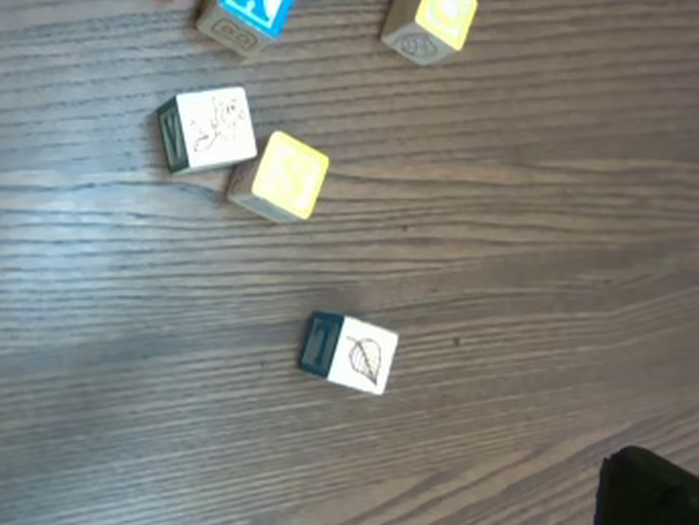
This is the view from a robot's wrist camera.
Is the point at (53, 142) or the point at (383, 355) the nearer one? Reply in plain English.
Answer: The point at (53, 142), by the look of it.
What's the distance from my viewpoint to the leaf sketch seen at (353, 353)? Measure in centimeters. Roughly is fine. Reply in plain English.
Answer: That's 30 cm.
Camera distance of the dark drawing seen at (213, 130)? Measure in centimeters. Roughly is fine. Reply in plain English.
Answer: Its depth is about 26 cm.
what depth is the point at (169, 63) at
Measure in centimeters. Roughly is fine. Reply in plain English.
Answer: Estimated at 28 cm.
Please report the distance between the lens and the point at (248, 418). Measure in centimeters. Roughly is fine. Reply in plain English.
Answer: Approximately 30 cm.
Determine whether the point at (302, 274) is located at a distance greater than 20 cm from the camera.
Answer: Yes.
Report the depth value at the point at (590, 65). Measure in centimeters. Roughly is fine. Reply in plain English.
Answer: Looks like 42 cm.
